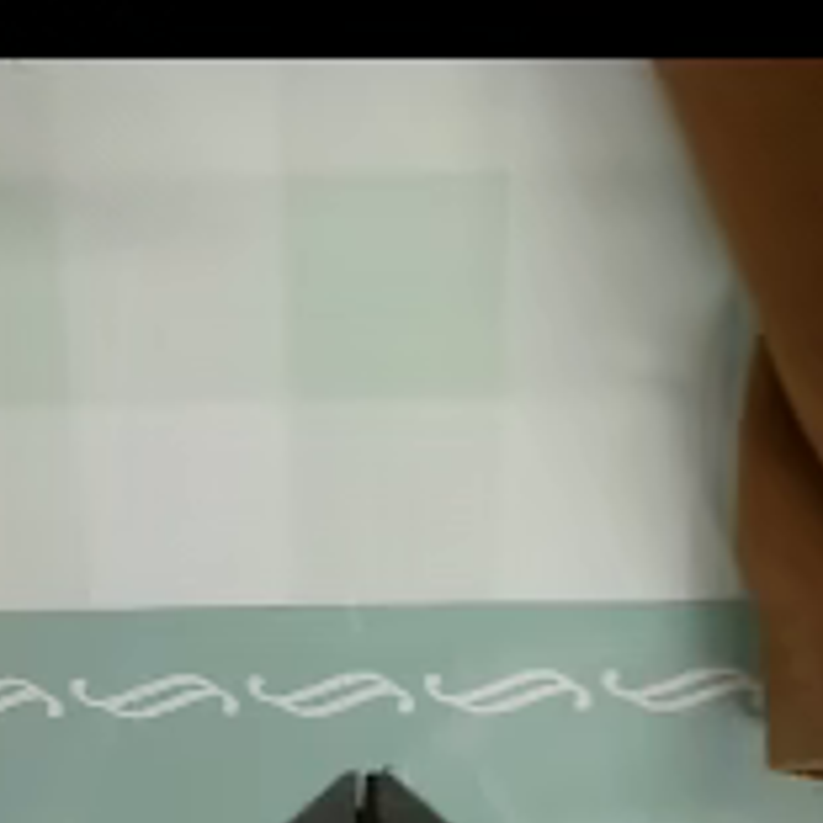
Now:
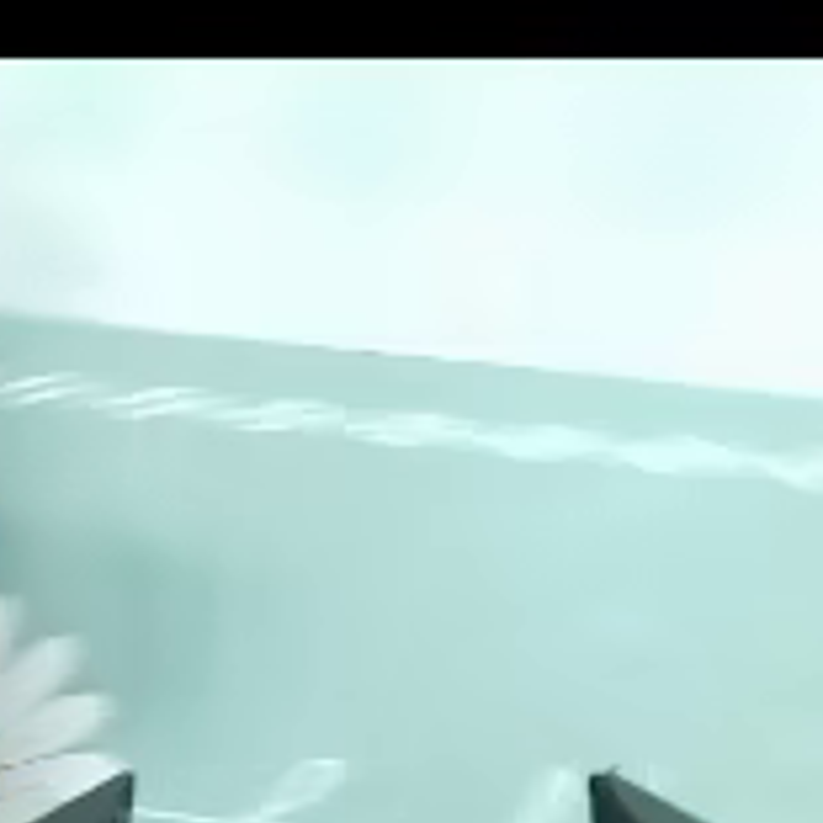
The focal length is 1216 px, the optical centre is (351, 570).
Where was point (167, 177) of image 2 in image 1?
out of view
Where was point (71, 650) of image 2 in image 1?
out of view
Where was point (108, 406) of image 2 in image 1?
out of view
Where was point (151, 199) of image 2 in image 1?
out of view
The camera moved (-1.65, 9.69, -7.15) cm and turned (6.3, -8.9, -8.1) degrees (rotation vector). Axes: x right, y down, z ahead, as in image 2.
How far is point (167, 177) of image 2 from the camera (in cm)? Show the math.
Match in image 1: out of view, so can't triangulate
Depth ≈ 33.6 cm
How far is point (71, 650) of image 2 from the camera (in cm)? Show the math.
Match in image 1: out of view, so can't triangulate
Depth ≈ 36.2 cm
